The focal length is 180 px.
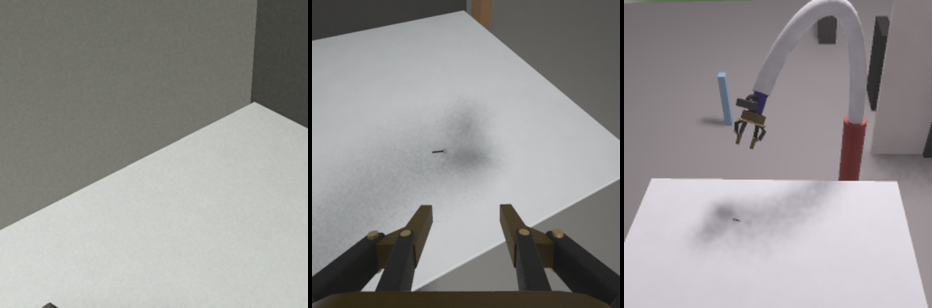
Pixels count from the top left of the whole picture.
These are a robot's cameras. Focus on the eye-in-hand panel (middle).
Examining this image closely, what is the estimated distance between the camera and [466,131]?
1.204ft

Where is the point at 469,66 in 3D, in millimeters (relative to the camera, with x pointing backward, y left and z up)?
(-496, -8, 237)

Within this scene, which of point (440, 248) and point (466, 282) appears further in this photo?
point (466, 282)

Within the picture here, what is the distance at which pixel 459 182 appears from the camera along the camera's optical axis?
305 mm

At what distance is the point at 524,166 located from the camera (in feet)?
1.052

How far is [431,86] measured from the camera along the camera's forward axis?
450 millimetres

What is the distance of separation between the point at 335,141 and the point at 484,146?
29.1cm

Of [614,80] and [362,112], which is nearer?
[362,112]

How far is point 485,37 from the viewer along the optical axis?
59.0 cm

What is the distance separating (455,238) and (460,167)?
4.50 inches

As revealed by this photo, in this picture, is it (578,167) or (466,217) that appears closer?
(466,217)

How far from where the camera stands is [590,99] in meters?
1.787

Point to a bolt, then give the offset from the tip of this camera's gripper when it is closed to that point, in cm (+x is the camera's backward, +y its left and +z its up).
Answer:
(439, 151), offset (-21.6, 4.9, 4.3)

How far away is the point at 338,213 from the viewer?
0.917 feet

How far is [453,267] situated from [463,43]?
596 millimetres

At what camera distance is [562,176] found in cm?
30.9

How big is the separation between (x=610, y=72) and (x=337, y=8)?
252.0 cm

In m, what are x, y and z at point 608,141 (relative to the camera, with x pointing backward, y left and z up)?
(-0.349, -0.273, 0.025)
